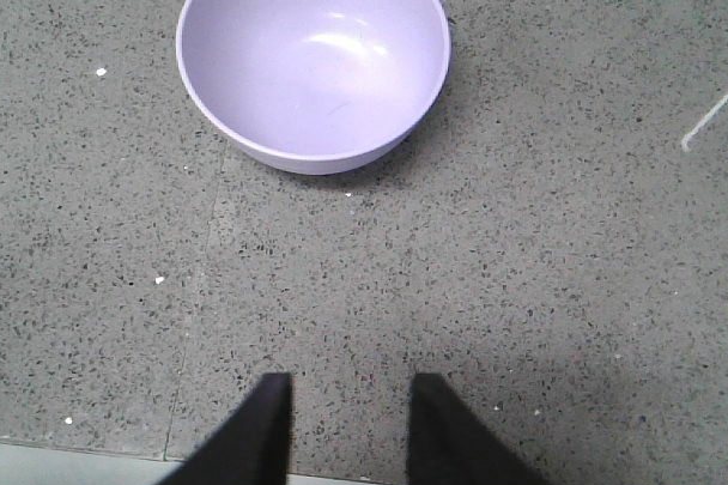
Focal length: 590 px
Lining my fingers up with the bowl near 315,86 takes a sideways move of 18 mm left.
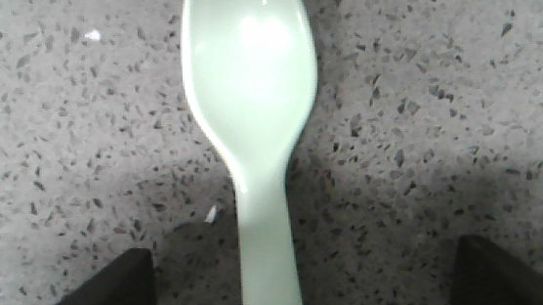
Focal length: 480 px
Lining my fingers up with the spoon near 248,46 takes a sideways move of 13 mm left.
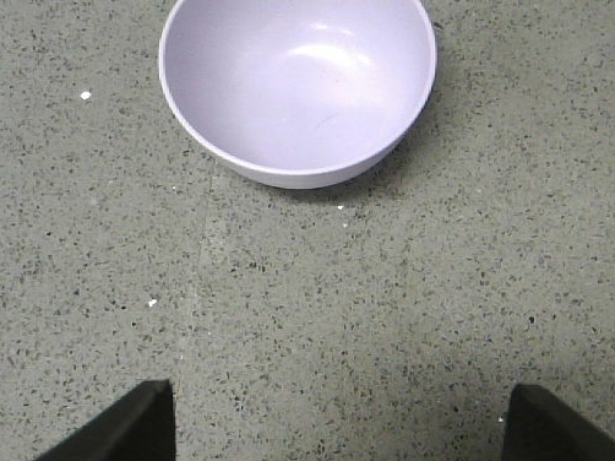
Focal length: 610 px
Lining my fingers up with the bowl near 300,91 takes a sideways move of 21 mm left.
